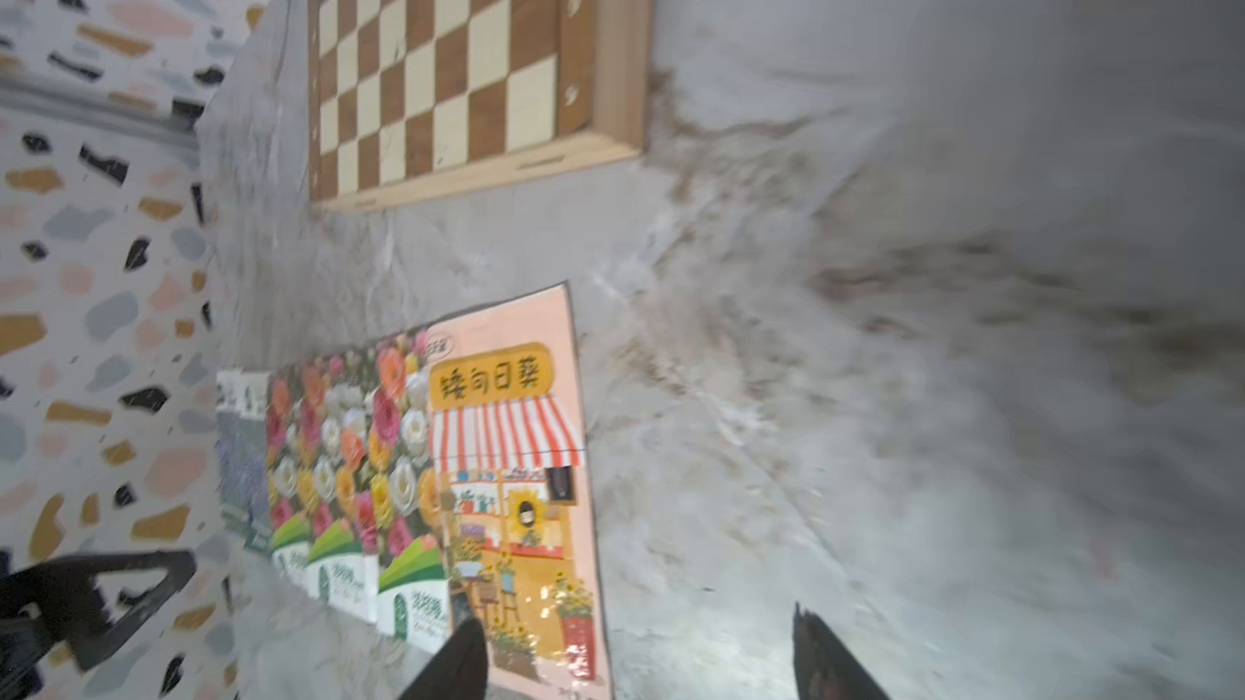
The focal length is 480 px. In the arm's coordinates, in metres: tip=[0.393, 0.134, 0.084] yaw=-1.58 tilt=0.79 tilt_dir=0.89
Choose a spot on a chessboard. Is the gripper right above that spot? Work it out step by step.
Chessboard: pixel (482, 50)
Where the gripper would land: (780, 545)
Offset right in the image ≈ -0.103 m
Offset up in the image ≈ 0.164 m
Image right, in the arm's axes = (cos(yaw), sin(yaw)) = (cos(-1.58), sin(-1.58)) = (-0.009, -1.000)
Image up, in the arm's axes = (-sin(yaw), cos(yaw)) = (1.000, -0.009)
Move = offset right × image right + offset up × image up = -0.103 × (-0.009, -1.000) + 0.164 × (1.000, -0.009) = (0.165, 0.102) m
Target = tip + move = (0.393, 0.134) + (0.165, 0.102) = (0.558, 0.236) m
Length of the move = √(0.165² + 0.102²) = 0.194 m
Lined up (within 0.02 m)? 0.194 ≥ 0.02, so no
